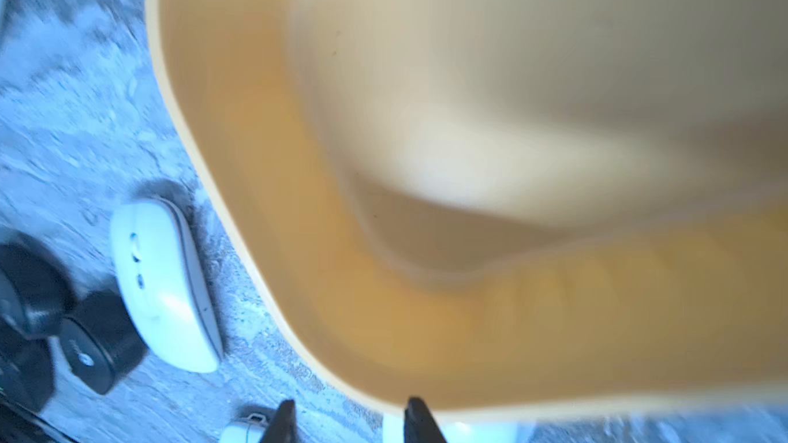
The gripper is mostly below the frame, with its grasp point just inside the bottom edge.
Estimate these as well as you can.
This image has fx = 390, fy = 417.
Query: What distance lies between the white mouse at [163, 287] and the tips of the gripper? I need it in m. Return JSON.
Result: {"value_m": 0.168}
